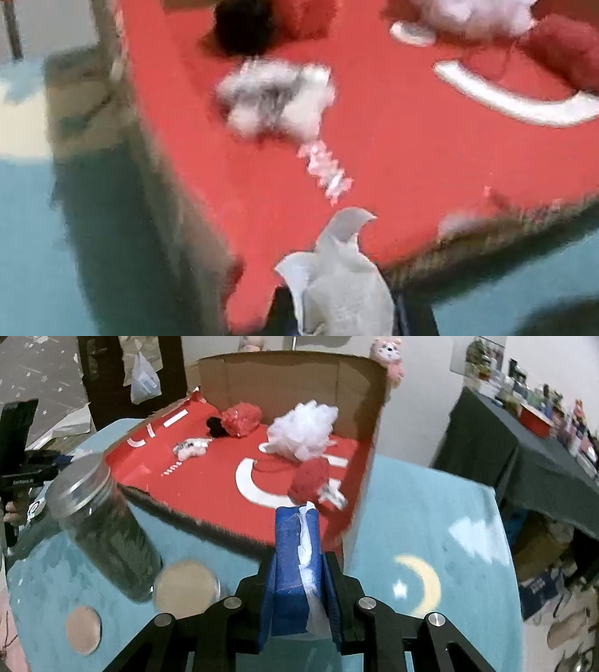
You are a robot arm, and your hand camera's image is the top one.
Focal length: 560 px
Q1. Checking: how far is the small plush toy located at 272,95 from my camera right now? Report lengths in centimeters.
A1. Somewhere near 27.7 cm.

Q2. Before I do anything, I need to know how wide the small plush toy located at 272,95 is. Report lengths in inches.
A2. My estimate is 2.3 in.

